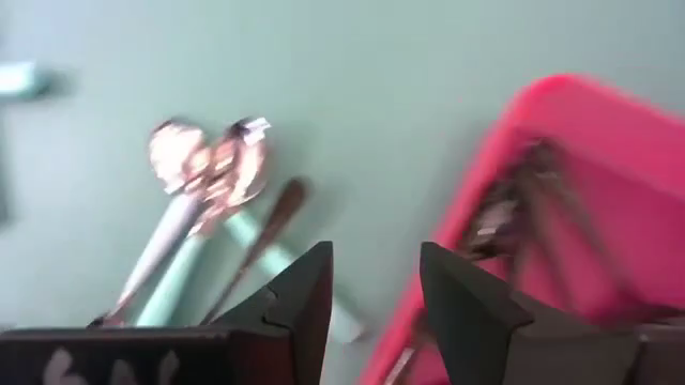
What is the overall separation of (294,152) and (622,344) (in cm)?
19.9

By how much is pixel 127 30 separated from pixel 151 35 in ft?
0.06

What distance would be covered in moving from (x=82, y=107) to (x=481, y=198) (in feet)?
0.88

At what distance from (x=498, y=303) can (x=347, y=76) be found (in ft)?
0.59

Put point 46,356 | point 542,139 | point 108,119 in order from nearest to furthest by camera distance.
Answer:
point 46,356, point 542,139, point 108,119

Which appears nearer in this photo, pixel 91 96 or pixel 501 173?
pixel 501 173

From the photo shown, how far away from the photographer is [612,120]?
156 millimetres

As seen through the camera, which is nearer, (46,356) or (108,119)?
(46,356)

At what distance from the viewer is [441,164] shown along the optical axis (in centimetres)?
21.4

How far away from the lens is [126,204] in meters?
0.23

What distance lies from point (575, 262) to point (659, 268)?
47 mm

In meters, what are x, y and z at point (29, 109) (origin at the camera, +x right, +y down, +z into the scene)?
(-0.218, -0.059, 0.236)

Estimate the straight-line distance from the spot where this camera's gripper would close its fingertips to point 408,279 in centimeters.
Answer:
12.0

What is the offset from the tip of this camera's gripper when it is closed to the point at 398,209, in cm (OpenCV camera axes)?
(2.3, -1.1, 10.9)

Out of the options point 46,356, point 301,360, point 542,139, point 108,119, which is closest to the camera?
point 46,356

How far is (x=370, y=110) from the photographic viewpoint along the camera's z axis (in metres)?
0.22

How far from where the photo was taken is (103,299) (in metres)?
0.24

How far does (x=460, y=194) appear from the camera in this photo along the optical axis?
21.4 centimetres

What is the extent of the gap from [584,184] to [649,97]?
0.205 feet

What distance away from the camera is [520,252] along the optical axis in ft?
0.69

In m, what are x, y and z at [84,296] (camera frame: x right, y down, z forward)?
(-0.183, 0.071, 0.240)

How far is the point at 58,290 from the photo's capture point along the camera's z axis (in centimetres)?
24.2

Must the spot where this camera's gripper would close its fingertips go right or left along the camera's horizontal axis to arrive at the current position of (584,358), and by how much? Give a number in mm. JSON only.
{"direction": "right", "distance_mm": 20}

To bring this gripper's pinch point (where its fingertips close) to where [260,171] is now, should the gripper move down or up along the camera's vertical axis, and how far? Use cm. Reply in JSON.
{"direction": "up", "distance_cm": 3.4}

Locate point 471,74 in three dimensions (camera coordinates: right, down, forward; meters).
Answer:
(0.076, -0.074, 0.209)

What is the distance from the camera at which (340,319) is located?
0.740ft
